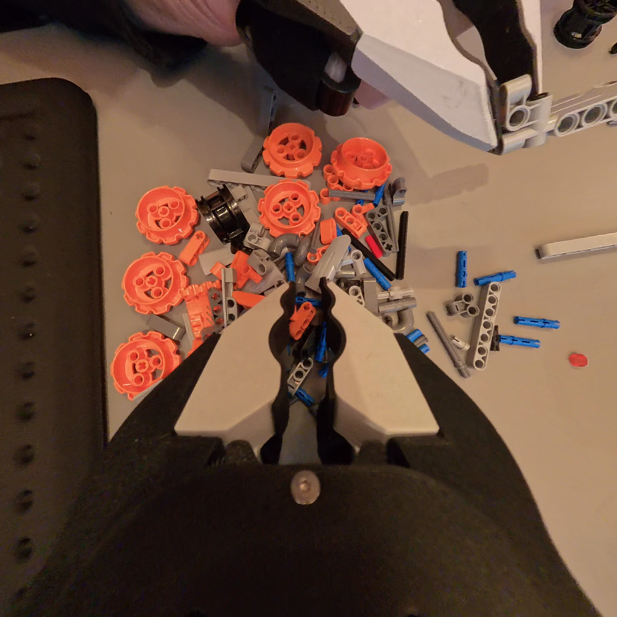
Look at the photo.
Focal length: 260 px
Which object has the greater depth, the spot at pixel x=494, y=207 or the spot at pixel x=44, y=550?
The spot at pixel x=494, y=207

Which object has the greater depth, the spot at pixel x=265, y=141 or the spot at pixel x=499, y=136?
The spot at pixel x=265, y=141

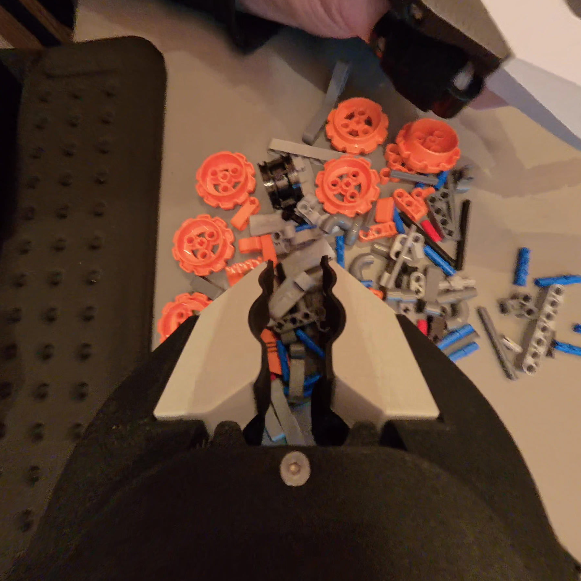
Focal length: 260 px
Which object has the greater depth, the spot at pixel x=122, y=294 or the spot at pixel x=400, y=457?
The spot at pixel x=122, y=294

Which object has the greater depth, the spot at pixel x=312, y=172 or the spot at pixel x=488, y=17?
The spot at pixel x=312, y=172

